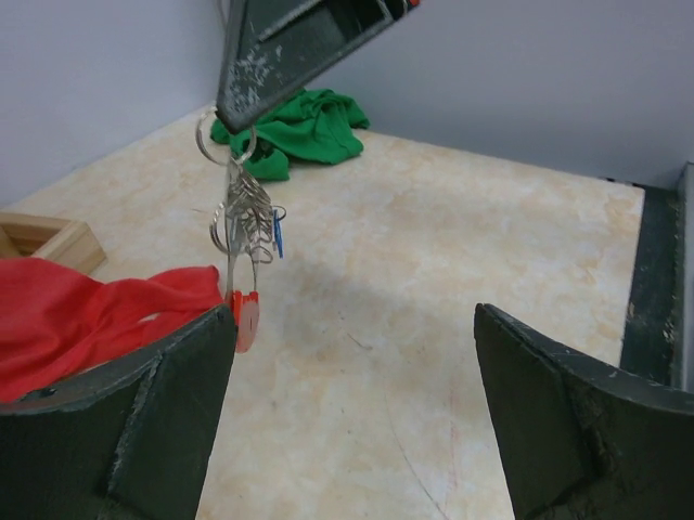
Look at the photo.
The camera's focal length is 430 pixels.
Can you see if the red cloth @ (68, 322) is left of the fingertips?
Yes
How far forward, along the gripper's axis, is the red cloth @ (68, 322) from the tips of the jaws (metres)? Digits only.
0.101
